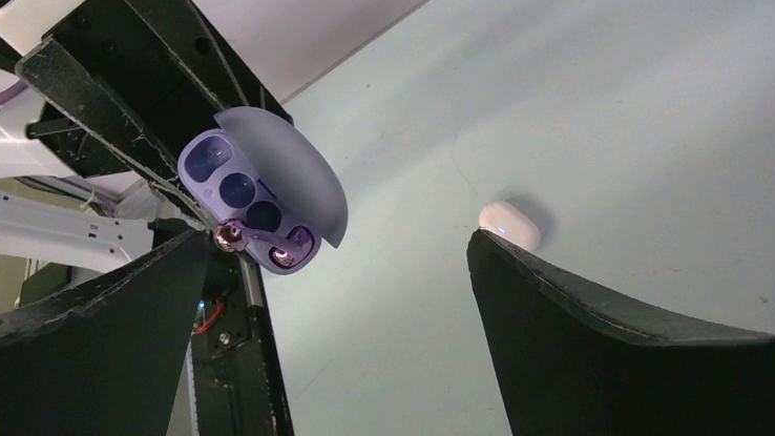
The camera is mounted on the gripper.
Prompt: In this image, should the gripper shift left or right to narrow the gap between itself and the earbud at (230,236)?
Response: left

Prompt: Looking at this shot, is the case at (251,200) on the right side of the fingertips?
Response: nope

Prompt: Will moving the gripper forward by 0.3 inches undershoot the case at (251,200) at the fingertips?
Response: yep

